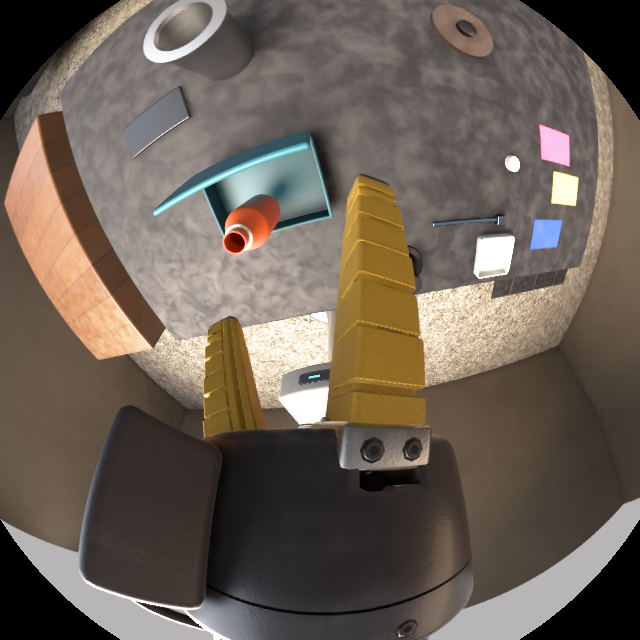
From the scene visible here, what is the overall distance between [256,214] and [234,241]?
5.2 centimetres

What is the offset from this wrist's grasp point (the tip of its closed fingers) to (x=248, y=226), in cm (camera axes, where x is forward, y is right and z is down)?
(7.9, -7.9, -8.9)

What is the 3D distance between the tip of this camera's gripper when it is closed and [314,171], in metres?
0.274

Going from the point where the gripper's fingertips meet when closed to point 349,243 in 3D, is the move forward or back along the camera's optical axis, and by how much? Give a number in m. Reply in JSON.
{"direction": "back", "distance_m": 0.072}

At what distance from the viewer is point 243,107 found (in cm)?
22.8

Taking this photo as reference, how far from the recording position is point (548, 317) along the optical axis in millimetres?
1522

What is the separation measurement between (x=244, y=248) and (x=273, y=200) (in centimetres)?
11.7

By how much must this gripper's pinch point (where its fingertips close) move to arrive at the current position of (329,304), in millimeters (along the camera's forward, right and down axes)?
(345, 18, -23)

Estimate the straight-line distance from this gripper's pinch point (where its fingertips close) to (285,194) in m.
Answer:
0.275

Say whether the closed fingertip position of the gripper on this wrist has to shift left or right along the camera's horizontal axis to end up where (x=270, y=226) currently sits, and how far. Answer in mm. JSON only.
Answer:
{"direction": "left", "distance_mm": 61}

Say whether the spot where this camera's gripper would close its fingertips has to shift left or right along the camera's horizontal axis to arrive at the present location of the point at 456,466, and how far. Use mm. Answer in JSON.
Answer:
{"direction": "right", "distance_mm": 32}

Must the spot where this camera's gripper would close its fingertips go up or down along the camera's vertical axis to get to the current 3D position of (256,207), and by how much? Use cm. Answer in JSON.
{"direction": "up", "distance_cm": 11.8}

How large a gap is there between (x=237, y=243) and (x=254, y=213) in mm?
52

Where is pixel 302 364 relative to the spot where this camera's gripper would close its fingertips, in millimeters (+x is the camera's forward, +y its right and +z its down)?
(1777, -153, 391)

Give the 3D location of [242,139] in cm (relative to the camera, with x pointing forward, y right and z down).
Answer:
(26.6, -12.3, -28.6)

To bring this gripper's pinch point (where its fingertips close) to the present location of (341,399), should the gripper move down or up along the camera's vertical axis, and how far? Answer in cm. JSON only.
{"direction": "down", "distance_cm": 2.7}

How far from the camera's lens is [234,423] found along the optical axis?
0.268 feet

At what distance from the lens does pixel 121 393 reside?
1745mm

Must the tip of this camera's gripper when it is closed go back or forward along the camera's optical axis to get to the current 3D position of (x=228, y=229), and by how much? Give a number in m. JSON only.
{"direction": "forward", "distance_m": 0.073}

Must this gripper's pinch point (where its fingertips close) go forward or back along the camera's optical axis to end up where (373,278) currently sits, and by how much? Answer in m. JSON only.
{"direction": "back", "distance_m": 0.086}
